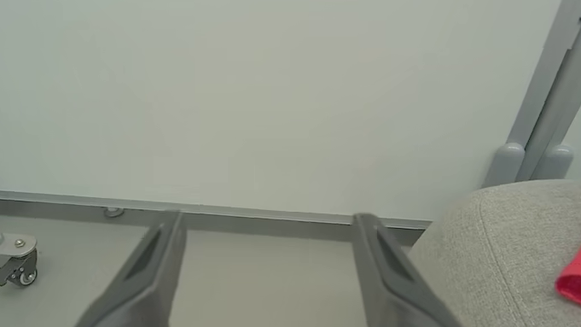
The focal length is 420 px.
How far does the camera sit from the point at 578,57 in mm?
562

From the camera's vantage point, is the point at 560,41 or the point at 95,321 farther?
the point at 560,41

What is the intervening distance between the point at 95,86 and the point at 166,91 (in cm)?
10.8

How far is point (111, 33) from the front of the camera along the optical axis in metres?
0.558

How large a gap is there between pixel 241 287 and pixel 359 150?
0.941 feet

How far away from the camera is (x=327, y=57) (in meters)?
0.570

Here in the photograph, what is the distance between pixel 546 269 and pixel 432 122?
355mm

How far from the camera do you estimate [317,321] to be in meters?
0.623

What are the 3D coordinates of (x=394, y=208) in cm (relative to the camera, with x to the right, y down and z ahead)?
(17.0, 7.6, 70.2)

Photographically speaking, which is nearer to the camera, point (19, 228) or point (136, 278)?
point (136, 278)

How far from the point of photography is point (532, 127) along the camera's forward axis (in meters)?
0.616

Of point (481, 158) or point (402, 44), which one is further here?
point (481, 158)

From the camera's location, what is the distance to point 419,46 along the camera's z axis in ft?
1.833

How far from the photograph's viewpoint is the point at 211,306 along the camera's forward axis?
0.632 metres

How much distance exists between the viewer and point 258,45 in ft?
1.848

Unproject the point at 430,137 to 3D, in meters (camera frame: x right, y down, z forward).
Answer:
(0.201, -0.037, 0.627)

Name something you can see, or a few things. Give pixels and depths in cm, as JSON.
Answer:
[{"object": "seat", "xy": [526, 310], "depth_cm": 26.7}]

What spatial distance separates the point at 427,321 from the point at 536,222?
293mm
